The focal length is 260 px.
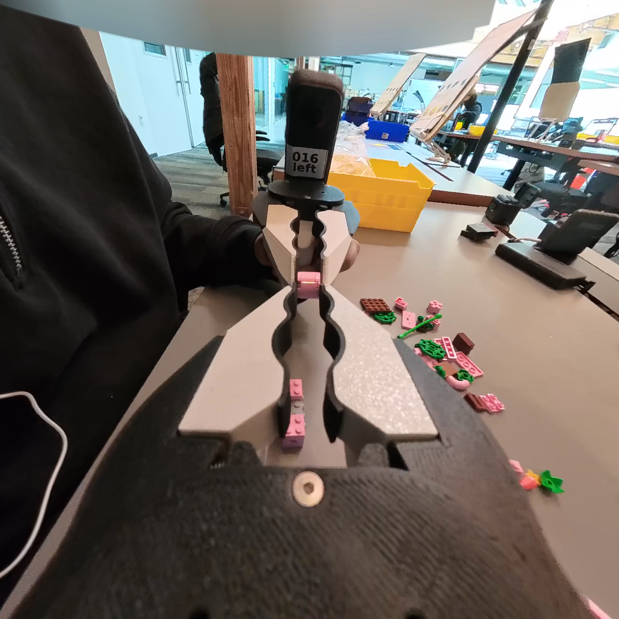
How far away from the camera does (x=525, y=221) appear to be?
0.70m

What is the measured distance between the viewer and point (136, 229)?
26.2 centimetres

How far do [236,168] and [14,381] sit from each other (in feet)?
6.47

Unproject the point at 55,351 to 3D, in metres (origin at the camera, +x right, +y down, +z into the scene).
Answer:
(-0.174, 0.029, 0.178)

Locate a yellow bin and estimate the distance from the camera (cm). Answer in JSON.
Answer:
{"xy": [385, 197], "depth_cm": 50.7}

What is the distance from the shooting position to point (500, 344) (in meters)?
0.31

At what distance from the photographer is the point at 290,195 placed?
22.8 centimetres

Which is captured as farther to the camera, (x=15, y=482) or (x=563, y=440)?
(x=563, y=440)

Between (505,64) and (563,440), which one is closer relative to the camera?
(563,440)

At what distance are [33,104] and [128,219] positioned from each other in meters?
0.09

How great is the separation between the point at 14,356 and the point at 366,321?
0.21 metres

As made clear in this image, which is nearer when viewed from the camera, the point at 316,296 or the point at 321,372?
the point at 316,296

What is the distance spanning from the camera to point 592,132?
414.9cm

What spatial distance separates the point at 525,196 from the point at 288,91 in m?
0.71

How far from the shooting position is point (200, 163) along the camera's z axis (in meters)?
3.79

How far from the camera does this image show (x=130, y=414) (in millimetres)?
207

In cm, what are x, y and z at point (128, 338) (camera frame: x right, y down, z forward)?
(-16.7, 2.7, 23.9)

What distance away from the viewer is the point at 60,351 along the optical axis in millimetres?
181
